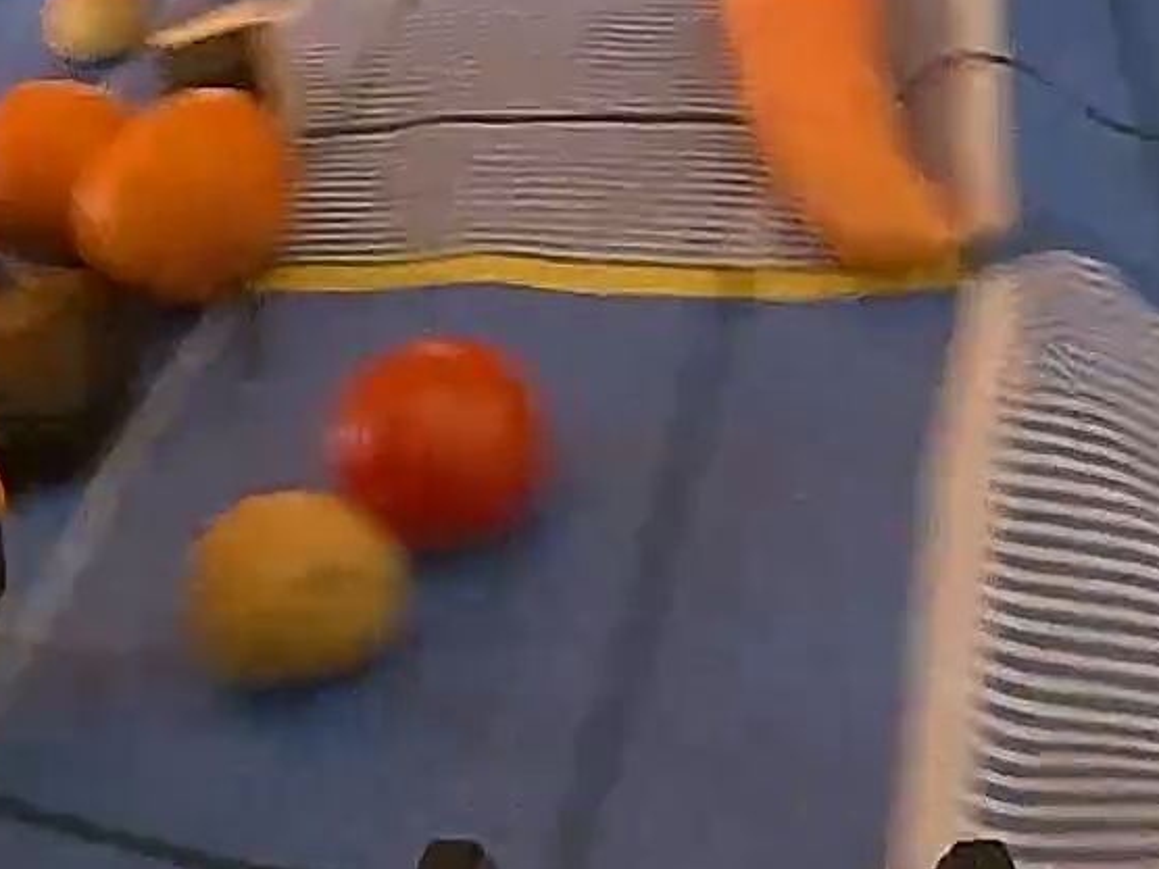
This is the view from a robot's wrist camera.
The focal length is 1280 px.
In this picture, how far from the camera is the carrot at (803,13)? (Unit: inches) approximately 8.5 inches
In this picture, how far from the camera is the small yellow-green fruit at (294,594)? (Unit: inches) approximately 6.0 inches
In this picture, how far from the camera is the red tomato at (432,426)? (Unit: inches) approximately 6.4 inches
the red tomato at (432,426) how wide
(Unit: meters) approximately 0.028 meters
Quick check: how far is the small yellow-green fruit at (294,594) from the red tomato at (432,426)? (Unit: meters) approximately 0.028 meters
